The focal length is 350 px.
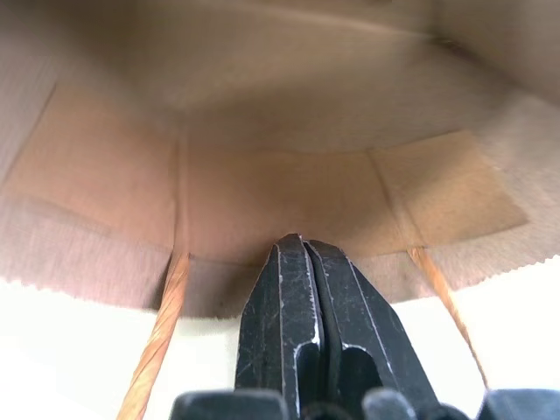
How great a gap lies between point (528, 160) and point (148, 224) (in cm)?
12.9

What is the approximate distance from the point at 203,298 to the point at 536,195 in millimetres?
114

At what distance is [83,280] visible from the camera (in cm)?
8.7

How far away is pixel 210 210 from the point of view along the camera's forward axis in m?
0.11

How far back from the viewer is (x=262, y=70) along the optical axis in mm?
135

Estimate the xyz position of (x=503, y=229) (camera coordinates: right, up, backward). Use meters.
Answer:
(0.075, -0.007, -0.113)

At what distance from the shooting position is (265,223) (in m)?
0.11

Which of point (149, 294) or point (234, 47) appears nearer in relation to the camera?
point (149, 294)

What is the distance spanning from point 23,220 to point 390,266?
0.10 metres

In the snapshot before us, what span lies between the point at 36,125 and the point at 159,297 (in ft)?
0.20

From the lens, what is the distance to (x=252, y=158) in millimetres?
125

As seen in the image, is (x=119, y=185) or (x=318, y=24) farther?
(x=318, y=24)

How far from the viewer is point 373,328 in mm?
62

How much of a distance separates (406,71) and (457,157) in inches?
1.67

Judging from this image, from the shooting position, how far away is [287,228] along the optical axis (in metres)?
0.11

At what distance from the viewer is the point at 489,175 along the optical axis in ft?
0.40

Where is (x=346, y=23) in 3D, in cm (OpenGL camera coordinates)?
(2.8, 7.6, -14.1)

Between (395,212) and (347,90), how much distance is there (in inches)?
2.13

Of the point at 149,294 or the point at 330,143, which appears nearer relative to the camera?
the point at 149,294

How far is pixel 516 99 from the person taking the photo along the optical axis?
0.13 m

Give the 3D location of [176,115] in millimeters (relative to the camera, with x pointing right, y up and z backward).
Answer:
(-36, 33, -124)
